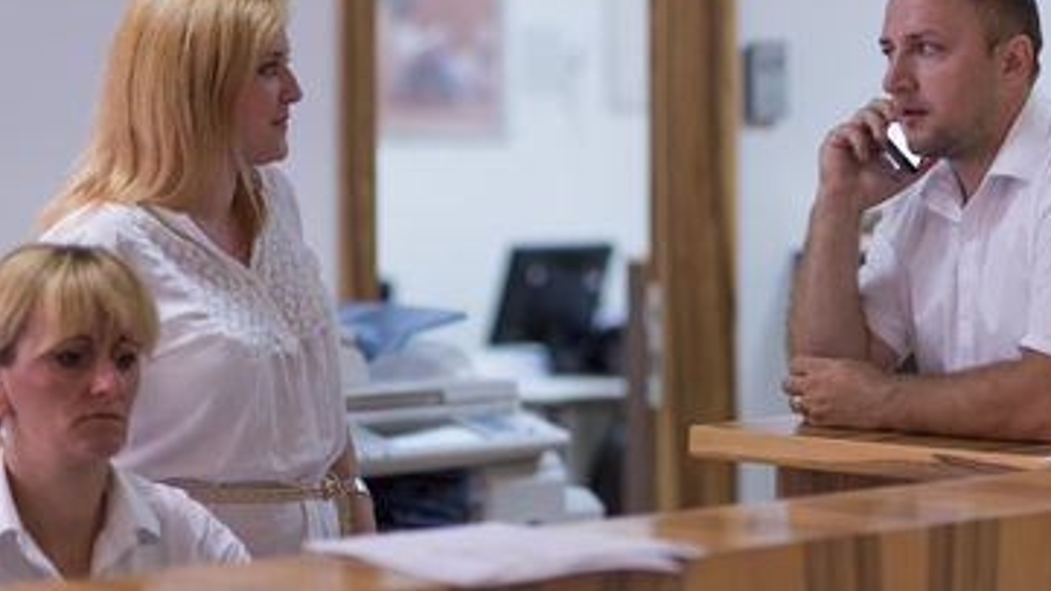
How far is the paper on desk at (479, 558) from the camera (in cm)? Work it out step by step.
Endpoints: (307, 549), (693, 551)
Physical size ≈ 31.3 cm
Size in pixels = √((693 - 307)² + (551 - 549)²) = 386 px
Focal length ≈ 2740 px
Distance from the camera = focal length · physical size / size in pixels = 2740 · 31.3 / 386 = 222.2 cm
